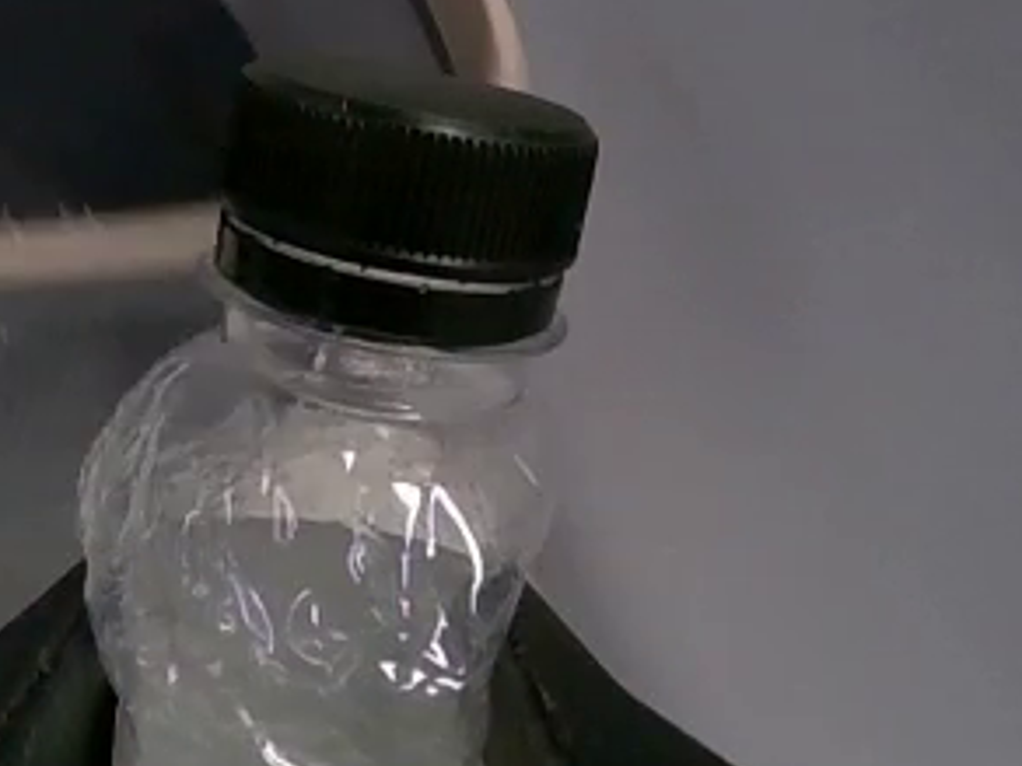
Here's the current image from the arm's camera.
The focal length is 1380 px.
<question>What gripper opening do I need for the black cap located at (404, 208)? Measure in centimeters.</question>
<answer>2.9</answer>
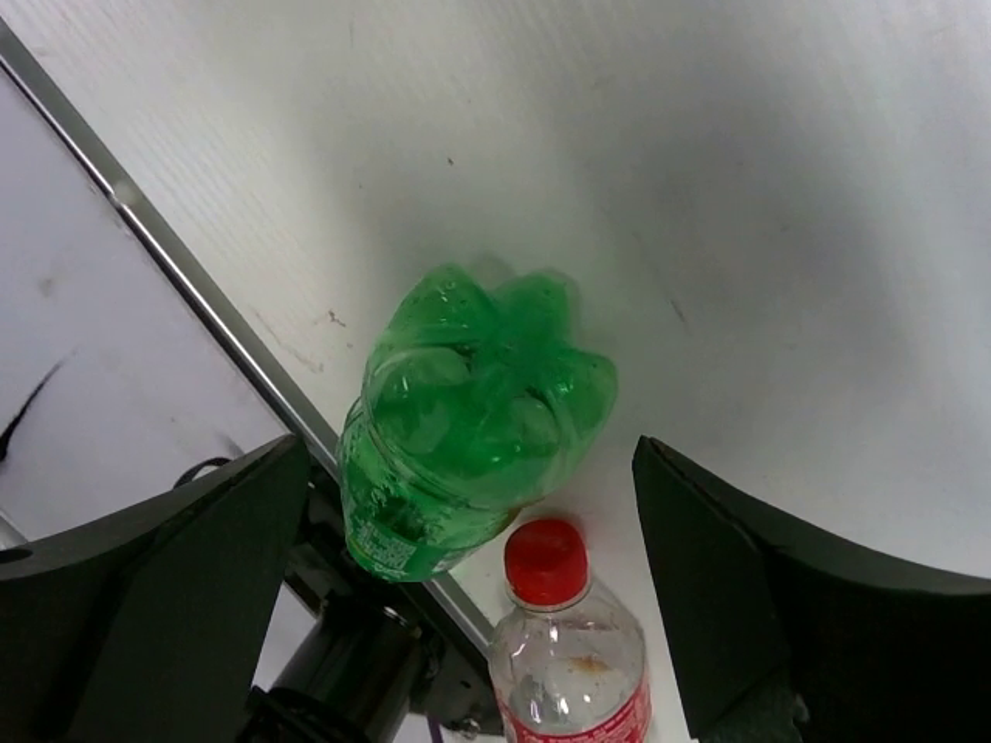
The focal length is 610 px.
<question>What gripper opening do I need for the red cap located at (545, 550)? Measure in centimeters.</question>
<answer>2.9</answer>
